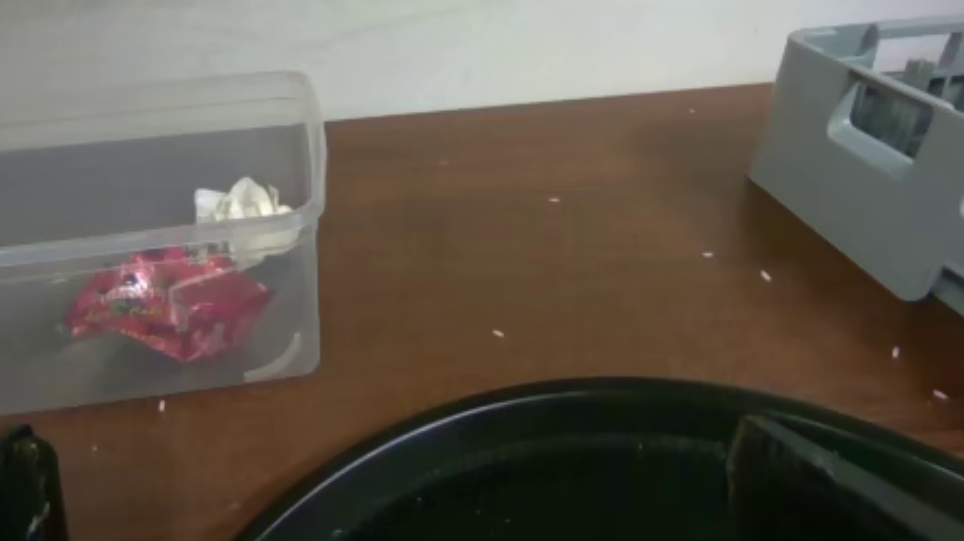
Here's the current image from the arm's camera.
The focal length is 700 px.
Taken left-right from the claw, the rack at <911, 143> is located 10.9 inches right.
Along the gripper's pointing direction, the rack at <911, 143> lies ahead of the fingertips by 11.0 inches.
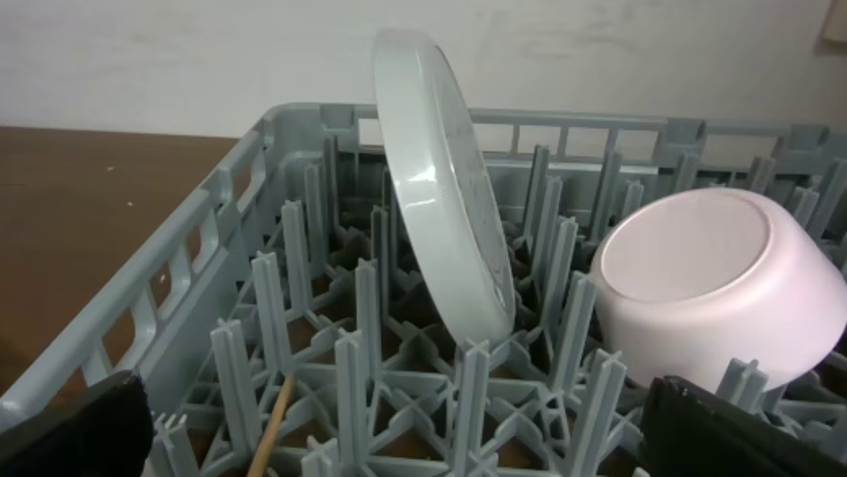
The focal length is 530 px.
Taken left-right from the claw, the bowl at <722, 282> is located 5.3 inches right.
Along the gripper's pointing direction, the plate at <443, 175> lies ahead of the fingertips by 4.0 inches.
